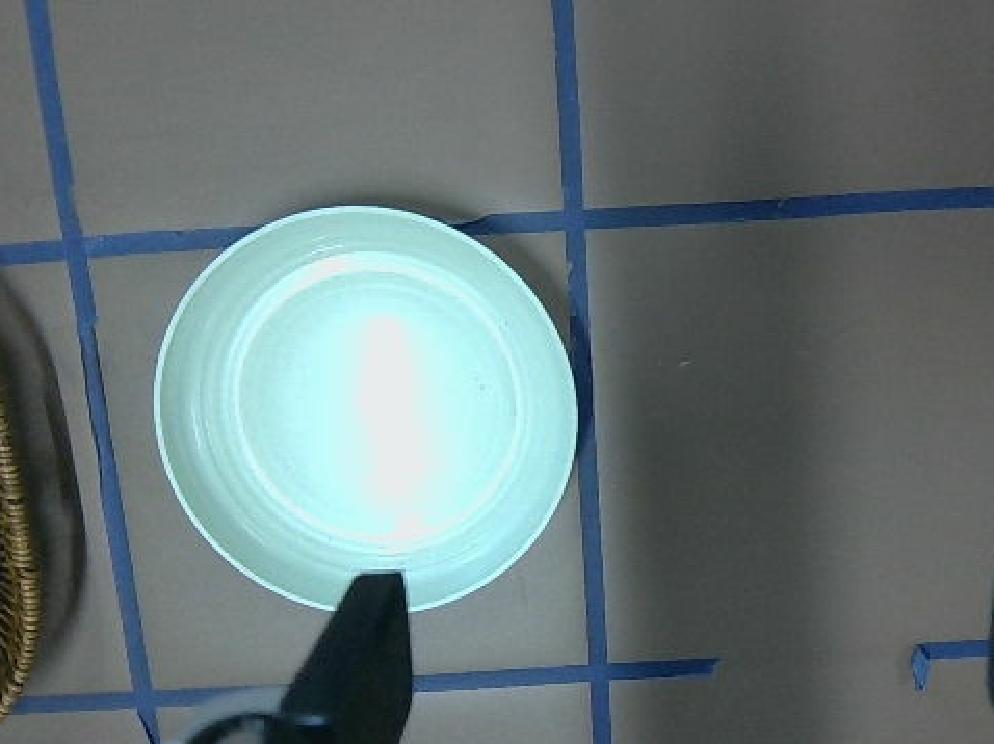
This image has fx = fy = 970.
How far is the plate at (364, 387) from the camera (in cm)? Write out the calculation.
True span ≈ 19.8 cm
Edge pixels: (154, 403), (576, 412)
Apparent span = √((576 - 154)² + (412 - 403)²) = 422 px
Depth = focal length × true span / apparent span = 970 × 19.8 / 422 = 45.5 cm
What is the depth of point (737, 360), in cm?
48.2
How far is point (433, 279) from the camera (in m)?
0.461
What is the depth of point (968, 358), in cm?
48.6
